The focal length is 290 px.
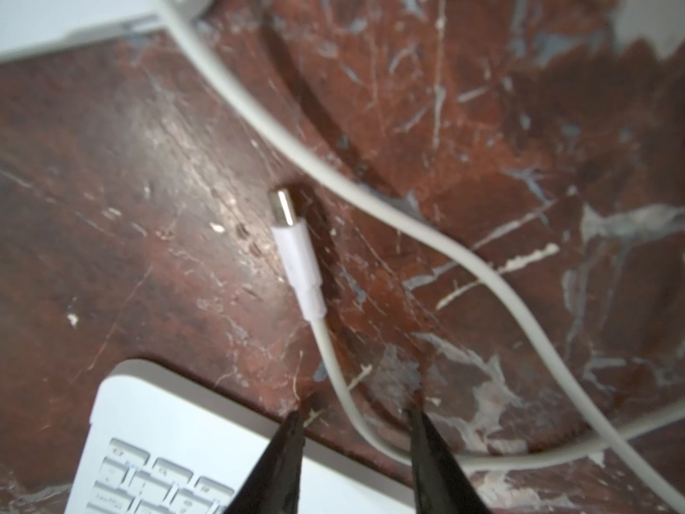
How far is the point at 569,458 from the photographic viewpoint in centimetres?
9.4

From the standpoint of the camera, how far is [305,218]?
71 mm

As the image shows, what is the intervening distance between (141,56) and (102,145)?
0.022m

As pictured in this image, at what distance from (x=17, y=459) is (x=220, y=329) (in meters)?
0.119

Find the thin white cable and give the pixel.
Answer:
[328,351]

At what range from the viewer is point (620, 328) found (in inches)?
2.94

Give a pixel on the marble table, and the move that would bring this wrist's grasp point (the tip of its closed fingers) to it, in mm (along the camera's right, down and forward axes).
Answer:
[85,177], offset (-67, -69, -21)

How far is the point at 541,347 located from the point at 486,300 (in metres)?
0.018

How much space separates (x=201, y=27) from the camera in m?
0.058

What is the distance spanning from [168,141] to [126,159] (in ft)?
0.039

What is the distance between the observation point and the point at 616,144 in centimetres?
5.8

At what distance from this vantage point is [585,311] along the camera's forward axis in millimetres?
74

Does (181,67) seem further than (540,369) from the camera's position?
No

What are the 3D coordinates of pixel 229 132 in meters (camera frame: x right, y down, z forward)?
(-0.025, -0.026, 0.066)

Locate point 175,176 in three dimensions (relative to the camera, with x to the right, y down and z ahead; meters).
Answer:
(-0.040, -0.018, 0.071)

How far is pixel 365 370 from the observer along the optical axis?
0.289 ft

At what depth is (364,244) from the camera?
73mm

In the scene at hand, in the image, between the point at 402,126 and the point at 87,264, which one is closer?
the point at 402,126
